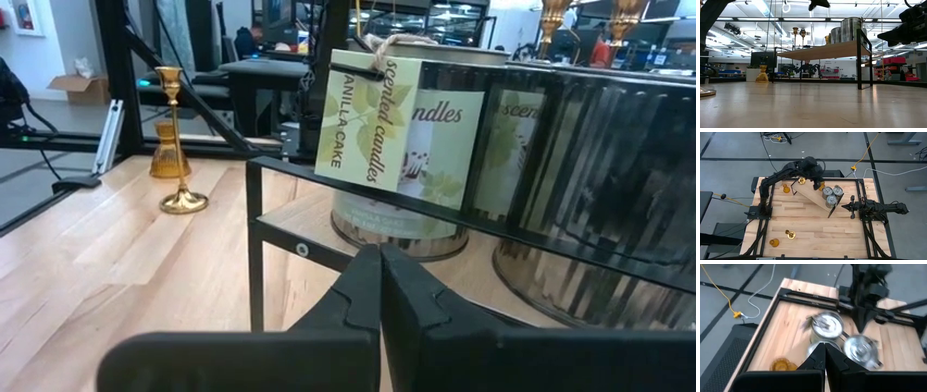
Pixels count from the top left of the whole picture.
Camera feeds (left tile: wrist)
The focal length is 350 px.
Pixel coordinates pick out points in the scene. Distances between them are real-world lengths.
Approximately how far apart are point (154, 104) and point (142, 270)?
36.88 inches

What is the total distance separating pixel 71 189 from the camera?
54.3 cm

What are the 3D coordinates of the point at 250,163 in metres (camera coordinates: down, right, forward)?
(-0.018, -0.048, 0.178)

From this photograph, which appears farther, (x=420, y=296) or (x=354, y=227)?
(x=354, y=227)

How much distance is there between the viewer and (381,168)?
5.61 inches

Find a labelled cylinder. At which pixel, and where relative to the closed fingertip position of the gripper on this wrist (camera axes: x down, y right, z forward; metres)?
(402,141), offset (-0.040, 0.012, 0.029)

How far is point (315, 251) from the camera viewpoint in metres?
0.177

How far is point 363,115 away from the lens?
139 millimetres

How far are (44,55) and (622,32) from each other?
5.711 meters

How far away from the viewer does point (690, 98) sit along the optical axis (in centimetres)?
10.6

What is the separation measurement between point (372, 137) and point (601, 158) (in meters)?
0.080

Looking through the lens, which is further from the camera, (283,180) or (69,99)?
(69,99)

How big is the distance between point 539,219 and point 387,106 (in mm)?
74

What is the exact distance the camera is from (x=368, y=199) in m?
0.150

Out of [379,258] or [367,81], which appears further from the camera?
[367,81]

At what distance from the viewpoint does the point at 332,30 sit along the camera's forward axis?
593 mm

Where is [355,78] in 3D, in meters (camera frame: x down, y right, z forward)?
(-0.046, 0.004, 0.136)

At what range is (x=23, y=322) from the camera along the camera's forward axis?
298 mm
